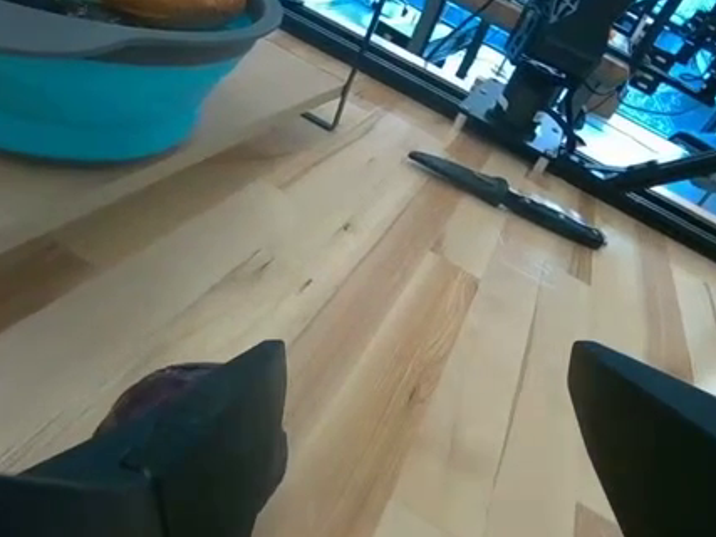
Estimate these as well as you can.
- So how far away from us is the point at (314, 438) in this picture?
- 24.4 cm.
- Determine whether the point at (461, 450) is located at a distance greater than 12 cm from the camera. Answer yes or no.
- Yes.
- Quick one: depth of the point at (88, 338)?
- 24.6 cm.
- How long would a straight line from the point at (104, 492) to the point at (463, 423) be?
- 25.3 cm.
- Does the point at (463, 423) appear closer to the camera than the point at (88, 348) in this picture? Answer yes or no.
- No.
